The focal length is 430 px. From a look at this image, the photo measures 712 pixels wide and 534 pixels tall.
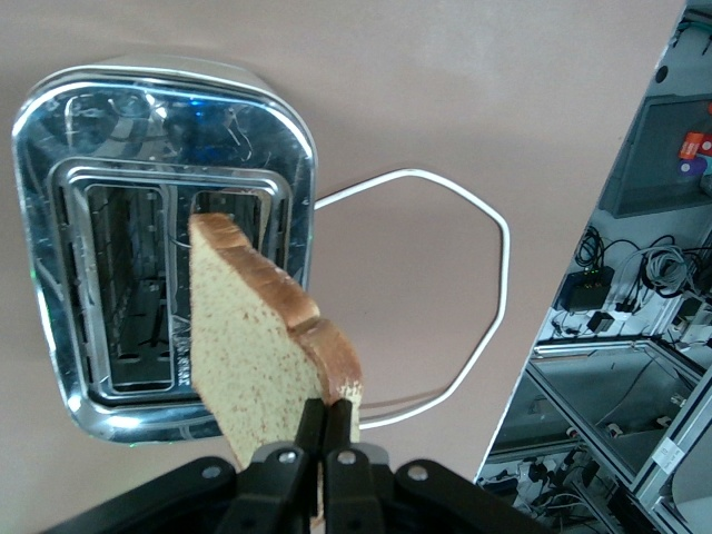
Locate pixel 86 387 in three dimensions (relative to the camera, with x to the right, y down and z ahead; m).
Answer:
(-0.174, 0.076, 0.272)

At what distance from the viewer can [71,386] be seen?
0.885 feet

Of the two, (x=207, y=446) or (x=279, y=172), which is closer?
(x=279, y=172)

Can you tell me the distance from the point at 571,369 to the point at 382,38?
1.97 metres

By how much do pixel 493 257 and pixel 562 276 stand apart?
4.88 inches

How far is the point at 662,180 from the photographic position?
4.716ft

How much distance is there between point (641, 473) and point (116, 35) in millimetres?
1433

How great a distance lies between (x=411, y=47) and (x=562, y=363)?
6.136 ft

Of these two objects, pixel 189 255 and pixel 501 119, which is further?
pixel 501 119

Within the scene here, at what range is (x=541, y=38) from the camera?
427 millimetres

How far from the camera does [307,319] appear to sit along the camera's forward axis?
0.559 feet

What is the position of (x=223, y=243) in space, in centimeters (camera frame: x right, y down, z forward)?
(-6.6, -1.3, 20.8)

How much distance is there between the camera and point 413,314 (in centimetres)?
54.7

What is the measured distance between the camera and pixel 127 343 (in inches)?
11.01

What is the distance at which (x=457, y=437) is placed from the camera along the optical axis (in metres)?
0.70

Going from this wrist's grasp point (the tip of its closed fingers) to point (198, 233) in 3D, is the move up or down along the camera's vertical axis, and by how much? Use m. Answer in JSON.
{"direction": "up", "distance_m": 0.078}

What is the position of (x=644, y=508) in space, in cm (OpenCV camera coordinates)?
(75.6, 63.6, 112.9)

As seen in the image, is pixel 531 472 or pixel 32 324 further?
pixel 531 472

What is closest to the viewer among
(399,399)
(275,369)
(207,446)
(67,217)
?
(275,369)

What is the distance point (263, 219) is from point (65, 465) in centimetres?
47.2

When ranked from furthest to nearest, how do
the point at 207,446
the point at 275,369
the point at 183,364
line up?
1. the point at 207,446
2. the point at 183,364
3. the point at 275,369

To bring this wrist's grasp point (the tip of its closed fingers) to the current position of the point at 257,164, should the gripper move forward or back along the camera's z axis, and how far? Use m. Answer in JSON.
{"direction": "forward", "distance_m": 0.069}

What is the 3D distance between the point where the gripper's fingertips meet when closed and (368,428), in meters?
0.49

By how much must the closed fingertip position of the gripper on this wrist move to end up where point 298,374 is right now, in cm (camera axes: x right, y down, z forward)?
(-1.2, -2.0, 0.0)

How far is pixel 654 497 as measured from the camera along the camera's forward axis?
1.10m

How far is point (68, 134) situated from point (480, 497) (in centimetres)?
22.7

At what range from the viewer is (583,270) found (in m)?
1.52
